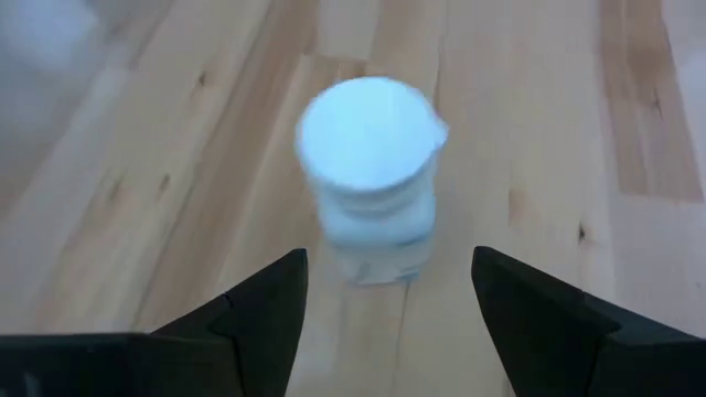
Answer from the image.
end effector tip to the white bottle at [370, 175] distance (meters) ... 0.033
